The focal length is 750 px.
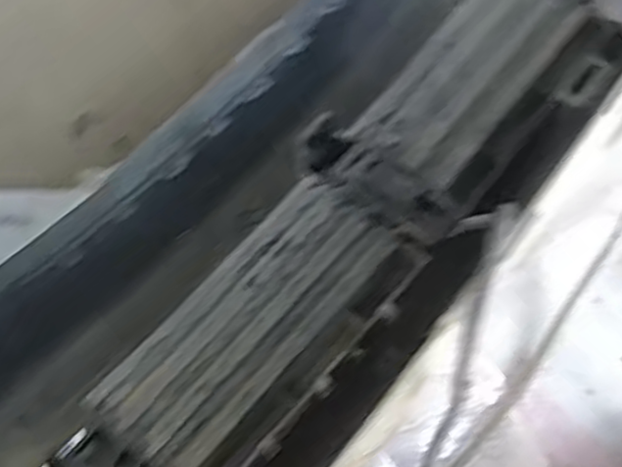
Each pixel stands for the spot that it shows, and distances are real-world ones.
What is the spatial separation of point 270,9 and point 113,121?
0.985ft

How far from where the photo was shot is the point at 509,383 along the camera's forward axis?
828mm

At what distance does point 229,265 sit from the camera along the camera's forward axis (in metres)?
0.721

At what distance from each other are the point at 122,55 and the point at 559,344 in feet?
2.218

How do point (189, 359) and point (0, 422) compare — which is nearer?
point (189, 359)

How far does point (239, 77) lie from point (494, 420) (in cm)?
48.4

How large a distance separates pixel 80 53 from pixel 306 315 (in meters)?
0.568

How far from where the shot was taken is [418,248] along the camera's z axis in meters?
0.701

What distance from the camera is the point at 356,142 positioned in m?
0.749

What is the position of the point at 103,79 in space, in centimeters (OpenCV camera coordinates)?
(-28.0, -20.2, 105.8)

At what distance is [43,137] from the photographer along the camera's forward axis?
1.056m

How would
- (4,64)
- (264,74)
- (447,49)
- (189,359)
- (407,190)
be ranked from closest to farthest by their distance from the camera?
(189,359), (407,190), (447,49), (264,74), (4,64)

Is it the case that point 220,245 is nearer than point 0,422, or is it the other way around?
point 0,422

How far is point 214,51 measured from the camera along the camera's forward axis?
110.1 cm

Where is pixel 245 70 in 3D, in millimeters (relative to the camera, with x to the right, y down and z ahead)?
(-75, -184, 904)

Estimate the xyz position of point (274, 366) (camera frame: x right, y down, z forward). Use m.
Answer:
(-0.032, 0.118, 0.659)

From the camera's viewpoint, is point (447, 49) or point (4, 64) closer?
point (447, 49)

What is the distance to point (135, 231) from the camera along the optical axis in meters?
0.861

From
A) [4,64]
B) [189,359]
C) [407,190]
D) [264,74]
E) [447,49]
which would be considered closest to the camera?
[189,359]

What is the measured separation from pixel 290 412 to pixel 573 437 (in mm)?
356

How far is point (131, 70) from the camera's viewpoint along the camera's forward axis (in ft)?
3.445

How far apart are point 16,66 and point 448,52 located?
0.591 meters

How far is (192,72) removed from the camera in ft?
3.530
